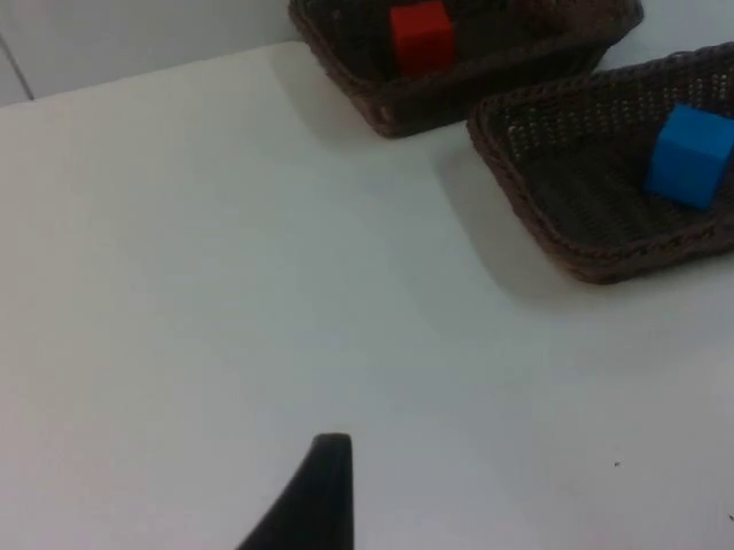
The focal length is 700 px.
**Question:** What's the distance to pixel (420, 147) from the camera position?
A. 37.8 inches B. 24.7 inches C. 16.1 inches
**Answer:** B. 24.7 inches

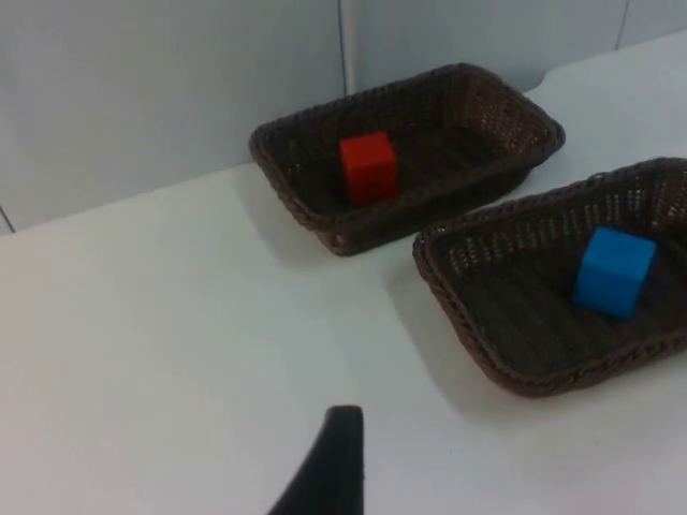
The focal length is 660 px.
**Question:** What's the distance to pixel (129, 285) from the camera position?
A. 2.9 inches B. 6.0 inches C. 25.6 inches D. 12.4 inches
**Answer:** C. 25.6 inches

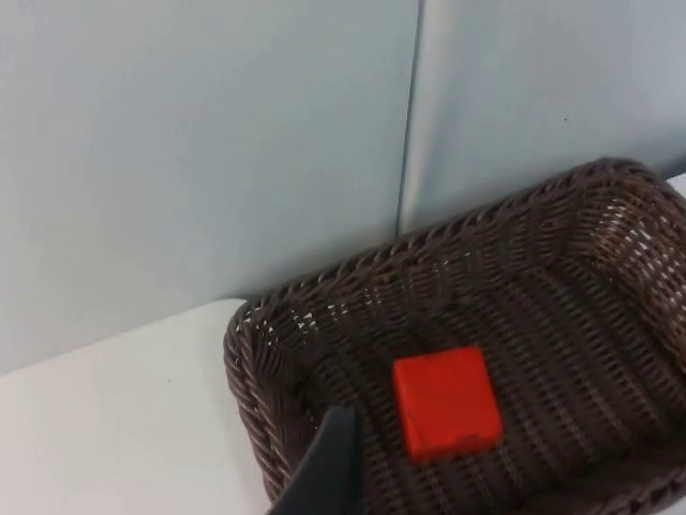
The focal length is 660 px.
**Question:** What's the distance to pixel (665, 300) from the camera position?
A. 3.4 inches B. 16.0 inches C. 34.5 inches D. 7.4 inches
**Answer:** B. 16.0 inches

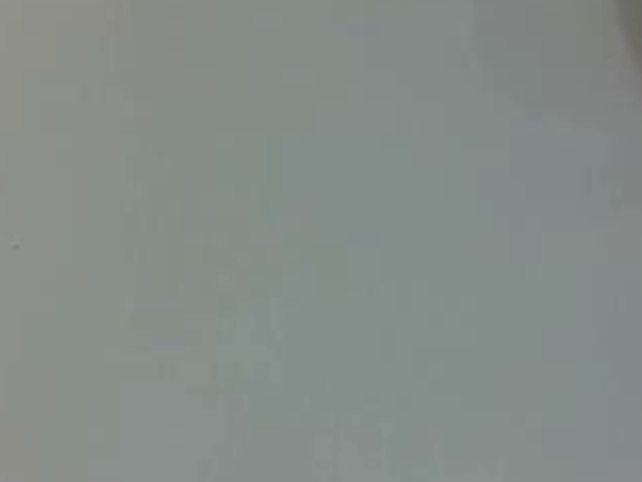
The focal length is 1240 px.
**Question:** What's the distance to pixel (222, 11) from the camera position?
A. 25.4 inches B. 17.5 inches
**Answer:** A. 25.4 inches

